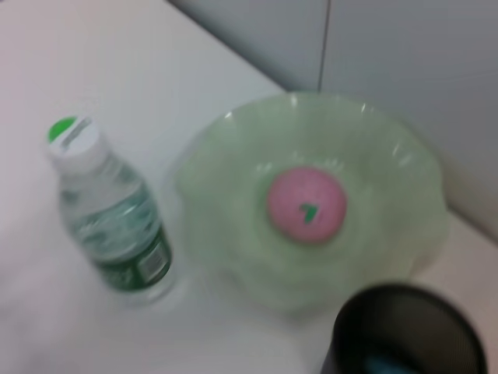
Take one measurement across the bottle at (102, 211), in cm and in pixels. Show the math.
True span ≈ 5.6 cm
Edges: (67, 229), (148, 190)
Apparent span = sqrt((148 - 67)^2 + (229 - 190)^2) = 90 px
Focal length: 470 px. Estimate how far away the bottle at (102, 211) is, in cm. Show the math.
Distance from the camera = focal length * true span / apparent span = 470 * 5.6 / 90 = 29.2 cm
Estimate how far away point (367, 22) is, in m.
0.40
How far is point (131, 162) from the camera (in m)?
0.47
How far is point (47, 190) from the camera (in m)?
0.46
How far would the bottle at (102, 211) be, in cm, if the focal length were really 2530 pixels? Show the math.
Distance from the camera = focal length * true span / apparent span = 2530 * 5.6 / 90 = 157.4 cm
